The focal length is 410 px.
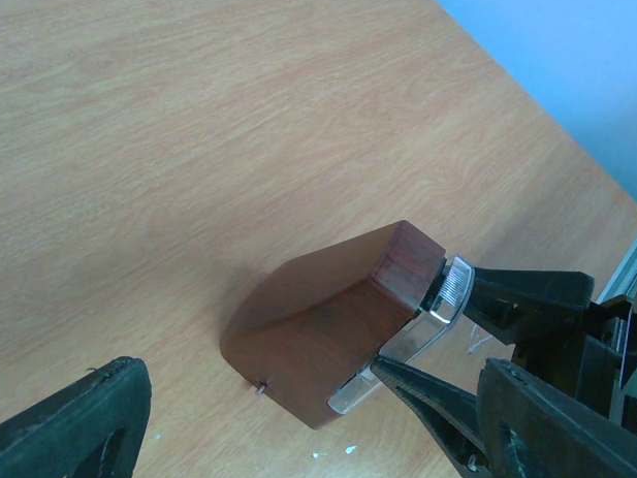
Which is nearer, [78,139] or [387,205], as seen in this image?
[78,139]

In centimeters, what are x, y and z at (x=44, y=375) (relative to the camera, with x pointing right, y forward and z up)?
(-19.3, 27.8, -9.6)

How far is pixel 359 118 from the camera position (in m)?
0.48

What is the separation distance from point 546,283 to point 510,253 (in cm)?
28.9

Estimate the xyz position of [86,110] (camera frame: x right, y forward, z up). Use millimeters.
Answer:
(-218, 371, 120)

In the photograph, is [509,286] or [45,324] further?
[45,324]

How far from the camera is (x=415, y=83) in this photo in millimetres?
536

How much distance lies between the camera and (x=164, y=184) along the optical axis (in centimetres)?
36.6

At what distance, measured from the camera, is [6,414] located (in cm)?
26.3

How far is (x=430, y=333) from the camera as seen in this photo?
174mm

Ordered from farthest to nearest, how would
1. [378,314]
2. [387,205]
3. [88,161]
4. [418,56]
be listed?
1. [418,56]
2. [387,205]
3. [88,161]
4. [378,314]

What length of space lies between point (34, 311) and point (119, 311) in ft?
0.19

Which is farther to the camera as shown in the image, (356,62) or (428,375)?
(356,62)

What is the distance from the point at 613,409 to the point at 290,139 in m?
0.35

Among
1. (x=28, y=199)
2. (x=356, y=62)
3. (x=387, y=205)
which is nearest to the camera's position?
(x=28, y=199)

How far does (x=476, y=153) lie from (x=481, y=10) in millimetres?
279

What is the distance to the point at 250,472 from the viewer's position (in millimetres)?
294

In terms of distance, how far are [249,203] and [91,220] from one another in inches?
5.35

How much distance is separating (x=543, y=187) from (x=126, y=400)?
1.853 ft

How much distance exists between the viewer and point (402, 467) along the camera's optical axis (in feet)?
1.08

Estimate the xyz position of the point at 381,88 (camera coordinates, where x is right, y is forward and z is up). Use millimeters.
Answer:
(80, 511, 191)

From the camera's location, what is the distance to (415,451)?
338 mm

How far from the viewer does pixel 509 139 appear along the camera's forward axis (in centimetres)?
54.7
